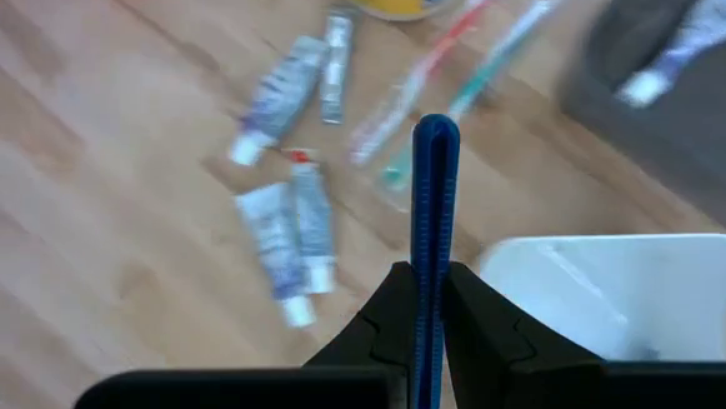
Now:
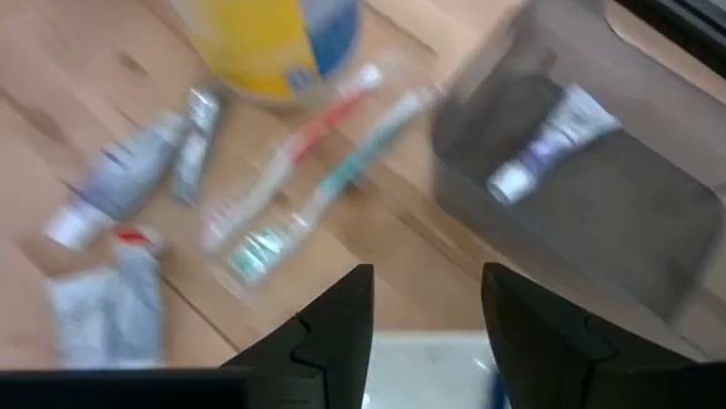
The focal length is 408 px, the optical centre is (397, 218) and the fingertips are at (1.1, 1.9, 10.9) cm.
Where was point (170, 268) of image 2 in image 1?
[327, 181]
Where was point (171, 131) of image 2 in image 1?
[316, 57]
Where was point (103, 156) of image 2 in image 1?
[261, 86]
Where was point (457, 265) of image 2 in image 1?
[581, 168]
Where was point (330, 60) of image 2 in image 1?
out of view
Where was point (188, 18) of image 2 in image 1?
out of view
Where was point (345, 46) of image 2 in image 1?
out of view
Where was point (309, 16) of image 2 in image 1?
out of view
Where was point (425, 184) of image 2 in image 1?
[549, 90]
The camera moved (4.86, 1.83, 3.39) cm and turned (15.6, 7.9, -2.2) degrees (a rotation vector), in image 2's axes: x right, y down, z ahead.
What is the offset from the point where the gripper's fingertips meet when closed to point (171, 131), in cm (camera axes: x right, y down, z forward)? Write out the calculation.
In image 1: (316, 57)
Lens distortion: small
With the camera's turn undone = (316, 57) rotated by (-15.6, -7.9, 2.2) degrees = (267, 168)
Shift in x = 267 - 171 = 96 px
Pixels from centre = 267 - 397 = -130 px
Depth = (focal length · move right - pixels from centre · move ahead) / shift = (408 · 4.86 - (-130) · 3.39) / 96 = (1982.88 - (-440.7)) / 96 = 2423.58 / 96 = 25.2 cm
Right of the camera = (x - centre x) · depth / focal length = (171 - 397) · 25.2 / 408 = -14.0 cm
Down from the camera = (y - centre y) · depth / focal length = (131 - 218) · 25.2 / 408 = -5.4 cm
Offset = (right, down, depth) - fingertips = (-14.0, -5.4, 25.2) - (1.1, 1.9, 10.9) = (-15.1, -7.3, 14.3) cm
Between the fingers? no
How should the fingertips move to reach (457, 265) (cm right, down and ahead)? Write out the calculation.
In image 1: (581, 168)
Lens distortion: small
With the camera's turn undone = (581, 168) rotated by (-15.6, -7.9, 2.2) degrees = (517, 285)
Shift in x = 517 - 457 = 60 px
Pixels from centre = 517 - 397 = 120 px
Depth = (focal length · move right - pixels from centre · move ahead) / shift = (408 · 4.86 - 120 · 3.39) / 60 = (1982.88 - 406.8) / 60 = 1576.08 / 60 = 26.3 cm
Right of the camera = (x - centre x) · depth / focal length = (457 - 397) · 26.3 / 408 = 3.9 cm
Down from the camera = (y - centre y) · depth / focal length = (265 - 218) · 26.3 / 408 = 3.0 cm
Offset = (right, down, depth) - fingertips = (3.9, 3.0, 26.3) - (1.1, 1.9, 10.9) = (2.8, 1.1, 15.4) cm
Between the fingers? no
